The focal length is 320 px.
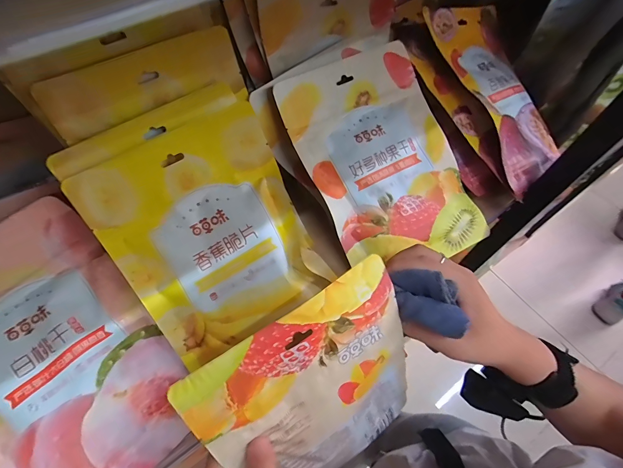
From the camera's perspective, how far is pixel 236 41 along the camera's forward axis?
35.5cm

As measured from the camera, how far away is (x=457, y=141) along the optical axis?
15.64 inches

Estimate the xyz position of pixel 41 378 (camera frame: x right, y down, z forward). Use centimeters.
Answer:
(-22.1, 11.8, 25.9)

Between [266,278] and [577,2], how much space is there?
0.50 metres

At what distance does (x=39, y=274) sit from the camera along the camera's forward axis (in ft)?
0.94

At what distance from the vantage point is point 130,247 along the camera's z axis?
0.925ft

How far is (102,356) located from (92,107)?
0.22 m

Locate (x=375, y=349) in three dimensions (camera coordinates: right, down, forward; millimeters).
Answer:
(52, 94, 263)

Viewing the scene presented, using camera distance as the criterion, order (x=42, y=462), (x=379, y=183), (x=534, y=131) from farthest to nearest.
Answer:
(x=534, y=131)
(x=379, y=183)
(x=42, y=462)

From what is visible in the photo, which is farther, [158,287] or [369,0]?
[369,0]

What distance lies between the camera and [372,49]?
39.5 cm

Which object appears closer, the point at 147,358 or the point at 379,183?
the point at 147,358

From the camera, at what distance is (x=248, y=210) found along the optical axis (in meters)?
0.30

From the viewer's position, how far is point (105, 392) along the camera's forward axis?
265 mm

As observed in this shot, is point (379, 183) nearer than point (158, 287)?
No

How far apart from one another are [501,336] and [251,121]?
11.56 inches

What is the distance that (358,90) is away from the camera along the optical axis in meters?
0.37

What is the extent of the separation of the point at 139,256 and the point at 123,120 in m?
0.12

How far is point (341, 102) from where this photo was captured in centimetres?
36.0

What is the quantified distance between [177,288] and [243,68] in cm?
25.8

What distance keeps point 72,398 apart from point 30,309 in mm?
88

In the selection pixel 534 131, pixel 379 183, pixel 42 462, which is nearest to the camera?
pixel 42 462

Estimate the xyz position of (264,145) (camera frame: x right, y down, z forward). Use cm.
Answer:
(-4.5, -8.4, 30.7)
